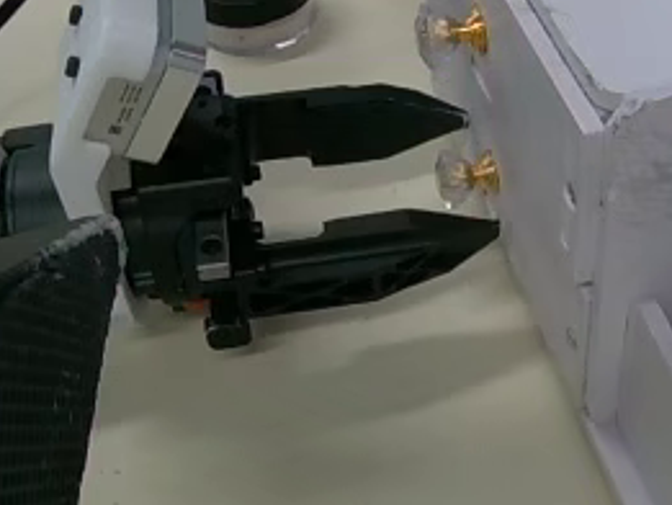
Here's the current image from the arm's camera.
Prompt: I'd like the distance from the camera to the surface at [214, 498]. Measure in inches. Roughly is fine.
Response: ~11 in

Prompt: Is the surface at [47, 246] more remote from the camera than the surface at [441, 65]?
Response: no

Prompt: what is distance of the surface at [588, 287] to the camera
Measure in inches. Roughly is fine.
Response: ~10 in

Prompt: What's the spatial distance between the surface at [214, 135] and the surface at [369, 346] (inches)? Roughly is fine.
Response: ~3 in

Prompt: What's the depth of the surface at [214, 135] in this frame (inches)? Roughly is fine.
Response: ~11 in

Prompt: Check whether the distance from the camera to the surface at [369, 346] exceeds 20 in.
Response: no

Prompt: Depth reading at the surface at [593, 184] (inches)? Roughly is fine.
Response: ~8 in

